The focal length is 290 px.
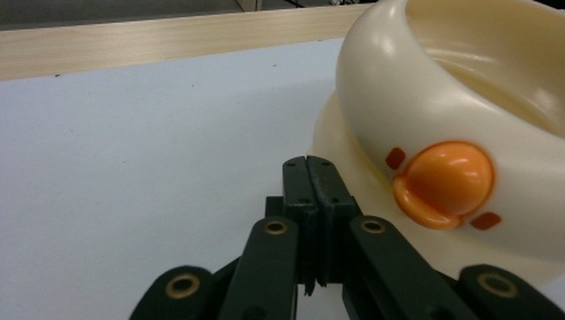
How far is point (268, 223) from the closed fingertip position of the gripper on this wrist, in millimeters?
44

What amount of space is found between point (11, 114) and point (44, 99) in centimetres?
1.9

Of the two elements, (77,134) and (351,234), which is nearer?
(351,234)

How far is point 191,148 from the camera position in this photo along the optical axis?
0.590ft

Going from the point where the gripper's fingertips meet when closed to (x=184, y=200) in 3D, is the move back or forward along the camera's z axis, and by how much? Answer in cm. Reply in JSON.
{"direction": "forward", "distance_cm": 4.6}

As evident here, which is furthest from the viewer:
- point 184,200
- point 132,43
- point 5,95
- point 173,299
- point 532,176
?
point 132,43

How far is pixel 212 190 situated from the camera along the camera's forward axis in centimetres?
16.5

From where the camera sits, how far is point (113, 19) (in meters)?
1.519

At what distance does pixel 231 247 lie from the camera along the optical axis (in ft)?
0.483

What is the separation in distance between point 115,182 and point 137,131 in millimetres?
38

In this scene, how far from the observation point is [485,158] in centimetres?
7.5

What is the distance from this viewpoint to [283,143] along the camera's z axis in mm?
193

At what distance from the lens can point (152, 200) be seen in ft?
0.514

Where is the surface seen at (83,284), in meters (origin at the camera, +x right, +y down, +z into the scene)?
(-0.089, 0.055, 0.127)

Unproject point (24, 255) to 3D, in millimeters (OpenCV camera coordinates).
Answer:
(-118, 43, 131)

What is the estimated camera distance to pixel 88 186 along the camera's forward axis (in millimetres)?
156

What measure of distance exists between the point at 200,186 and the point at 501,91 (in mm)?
172

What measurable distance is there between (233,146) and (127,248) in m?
0.083

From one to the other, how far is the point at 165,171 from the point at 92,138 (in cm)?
5.2

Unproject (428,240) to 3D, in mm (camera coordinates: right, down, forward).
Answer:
(50, 28, 99)

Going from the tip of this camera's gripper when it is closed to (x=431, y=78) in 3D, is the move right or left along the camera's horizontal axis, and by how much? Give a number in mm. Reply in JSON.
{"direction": "right", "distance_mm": 32}

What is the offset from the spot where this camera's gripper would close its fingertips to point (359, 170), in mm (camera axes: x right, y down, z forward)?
(21, -4, 1)

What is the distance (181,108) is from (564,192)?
19.3cm

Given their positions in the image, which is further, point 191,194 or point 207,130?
point 207,130

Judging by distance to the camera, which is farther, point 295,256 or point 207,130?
point 207,130

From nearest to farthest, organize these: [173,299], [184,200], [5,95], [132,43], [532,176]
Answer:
[173,299], [532,176], [184,200], [5,95], [132,43]

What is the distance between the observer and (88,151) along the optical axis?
16.9 centimetres
